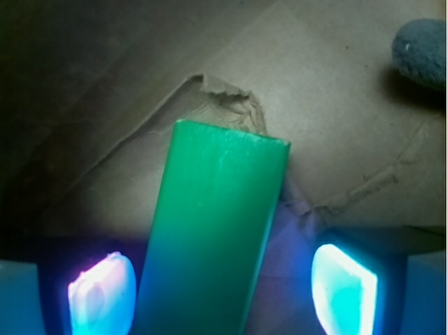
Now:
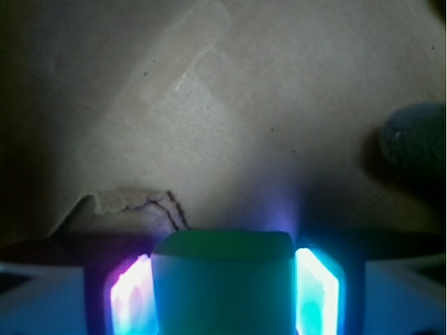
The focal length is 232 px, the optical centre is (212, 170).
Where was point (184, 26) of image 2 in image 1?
out of view
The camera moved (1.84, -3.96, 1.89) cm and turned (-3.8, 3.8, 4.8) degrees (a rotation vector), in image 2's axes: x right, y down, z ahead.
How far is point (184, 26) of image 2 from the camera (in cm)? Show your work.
In image 1: out of view, so can't triangulate
Depth ~ 6.1 cm
